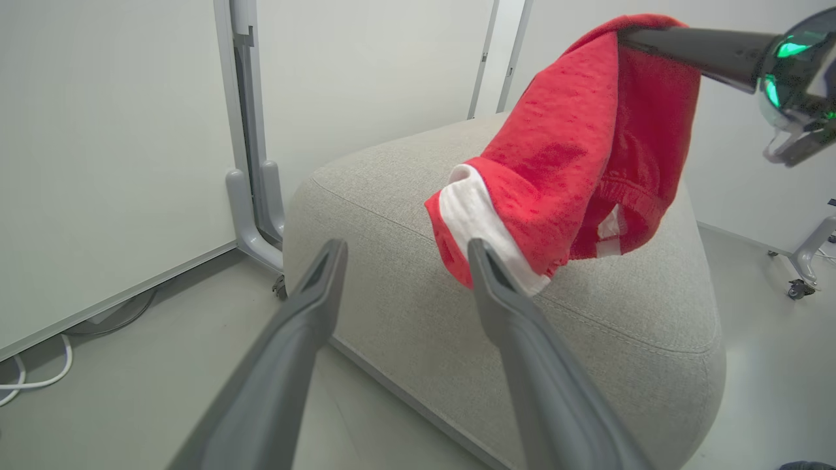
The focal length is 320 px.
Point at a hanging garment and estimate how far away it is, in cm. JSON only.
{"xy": [561, 150], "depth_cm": 17.2}
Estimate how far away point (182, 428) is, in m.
0.446
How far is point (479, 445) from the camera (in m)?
0.376
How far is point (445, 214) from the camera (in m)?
0.179
